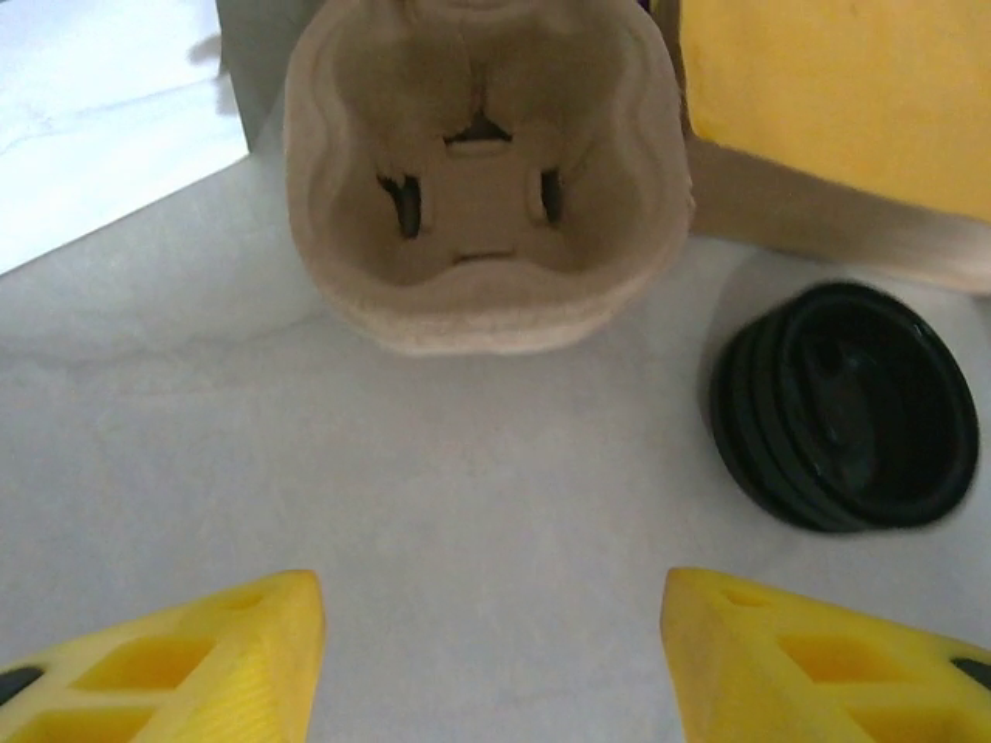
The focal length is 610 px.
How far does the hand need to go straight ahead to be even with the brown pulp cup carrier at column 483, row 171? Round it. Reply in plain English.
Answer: Along the gripper's pointing direction, the brown pulp cup carrier at column 483, row 171 lies ahead of the fingertips by 0.14 m.
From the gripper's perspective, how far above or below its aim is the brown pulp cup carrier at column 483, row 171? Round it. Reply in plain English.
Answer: For the arm to point straight at the brown pulp cup carrier at column 483, row 171, its up/down shift in the gripper's own frame is 0.04 m up.
